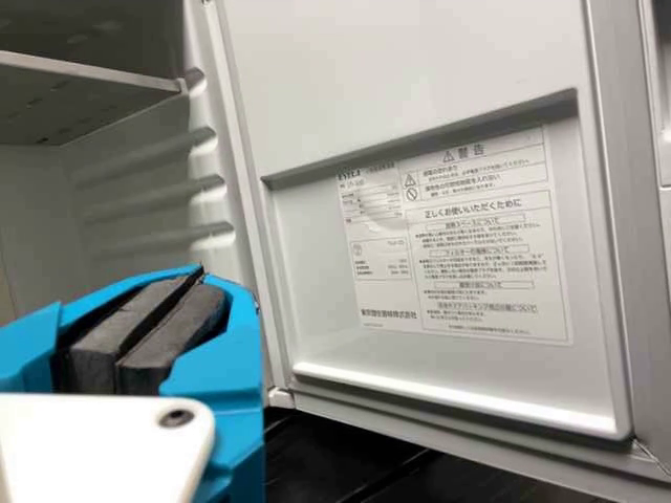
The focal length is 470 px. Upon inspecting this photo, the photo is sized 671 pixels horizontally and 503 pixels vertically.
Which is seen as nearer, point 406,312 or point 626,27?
point 626,27

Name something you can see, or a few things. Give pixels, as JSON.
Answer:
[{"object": "wire shelf", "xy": [85, 89]}]

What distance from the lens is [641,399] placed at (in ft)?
0.77

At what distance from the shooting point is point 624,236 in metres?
0.22

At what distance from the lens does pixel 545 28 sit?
22.4cm

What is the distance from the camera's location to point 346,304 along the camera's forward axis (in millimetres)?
357

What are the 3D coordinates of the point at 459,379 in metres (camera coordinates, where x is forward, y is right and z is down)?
(0.304, 0.082, 0.085)

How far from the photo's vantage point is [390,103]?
292mm

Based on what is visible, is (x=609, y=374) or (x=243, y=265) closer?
(x=609, y=374)

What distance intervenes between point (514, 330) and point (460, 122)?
122 millimetres

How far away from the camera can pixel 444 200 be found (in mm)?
284

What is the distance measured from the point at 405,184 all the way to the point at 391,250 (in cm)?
4.7

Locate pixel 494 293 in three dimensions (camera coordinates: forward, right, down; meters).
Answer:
(0.275, 0.094, 0.027)

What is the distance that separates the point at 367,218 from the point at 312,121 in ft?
0.27

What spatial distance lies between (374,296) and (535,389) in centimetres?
11.8

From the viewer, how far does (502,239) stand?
26.4cm

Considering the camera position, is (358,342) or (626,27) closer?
(626,27)

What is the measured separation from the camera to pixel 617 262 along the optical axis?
0.747 feet
